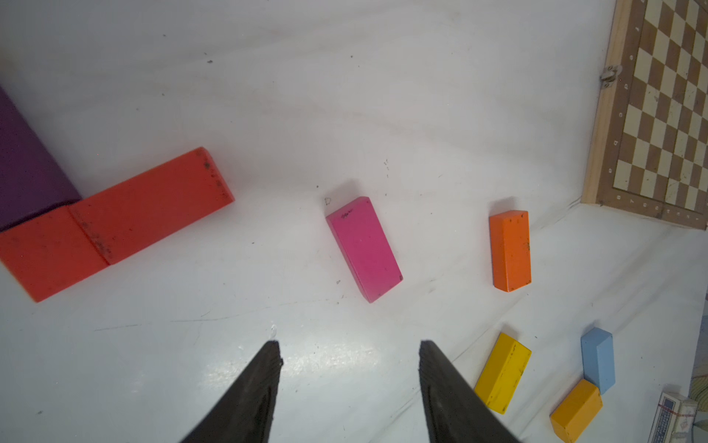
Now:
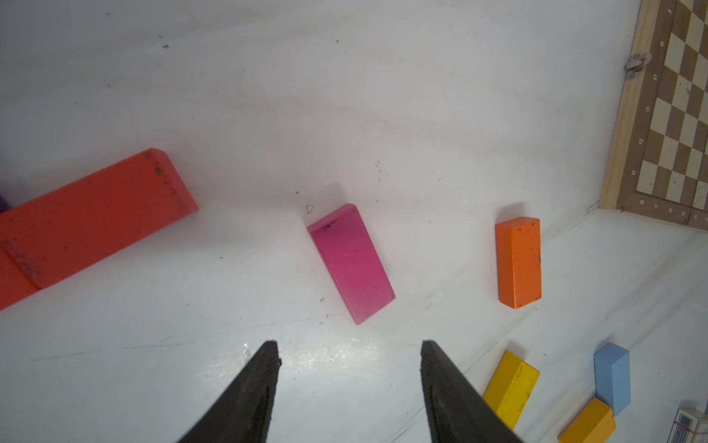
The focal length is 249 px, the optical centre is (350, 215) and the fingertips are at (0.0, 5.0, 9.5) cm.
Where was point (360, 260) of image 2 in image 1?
[372, 246]
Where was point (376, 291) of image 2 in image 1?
[386, 273]
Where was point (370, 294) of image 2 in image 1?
[380, 277]
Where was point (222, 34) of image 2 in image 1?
[257, 51]
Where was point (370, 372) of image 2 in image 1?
[380, 348]
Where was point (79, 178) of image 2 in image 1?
[143, 171]
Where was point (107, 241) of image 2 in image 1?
[165, 225]
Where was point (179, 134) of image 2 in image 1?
[219, 135]
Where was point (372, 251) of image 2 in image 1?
[383, 238]
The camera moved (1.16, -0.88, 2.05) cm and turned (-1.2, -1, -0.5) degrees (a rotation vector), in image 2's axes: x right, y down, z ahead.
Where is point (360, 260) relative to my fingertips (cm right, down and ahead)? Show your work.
Match in image 1: (372, 246)
Lens distortion: small
Corrected for the turn = (372, 246) rotated by (1.2, 1, 0.5) degrees = (376, 241)
Disparity in y = 241 - 260 = -19 px
Pixels from centre = 241 - 215 = 26 px
Depth = (focal length × move down - pixels from centre × move ahead) / disparity = (249 × (-0.88) - 26 × 2.05) / (-19) = (-219.12 - 53.3) / (-19) = -272.42 / (-19) = 14.3 cm
Right of the camera ≈ 0.6 cm
Down from the camera ≈ 2.4 cm
From the fingertips = (right, down, depth) - fingertips = (0.6, 2.4, 14.3) - (0.0, 5.0, 9.5) = (0.6, -2.6, 4.8) cm
Would closing now pinch that exact spot? no
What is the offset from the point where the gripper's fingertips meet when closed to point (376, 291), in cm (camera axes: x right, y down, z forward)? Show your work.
Match in image 1: (386, 273)
Lens distortion: small
Corrected for the turn = (386, 273) rotated by (1.2, 1, 0.5) degrees = (390, 268)
Disparity in y = 268 - 291 = -23 px
Pixels from centre = 268 - 215 = 53 px
Depth = (focal length × move down - pixels from centre × move ahead) / disparity = (249 × (-0.88) - 53 × 2.05) / (-23) = (-219.12 - 108.65) / (-23) = -327.77 / (-23) = 14.3 cm
Right of the camera ≈ 1.5 cm
Down from the camera ≈ 4.0 cm
From the fingertips = (right, down, depth) - fingertips = (1.5, 4.0, 14.3) - (0.0, 5.0, 9.5) = (1.5, -1.0, 4.8) cm
Would closing now pinch that exact spot? no
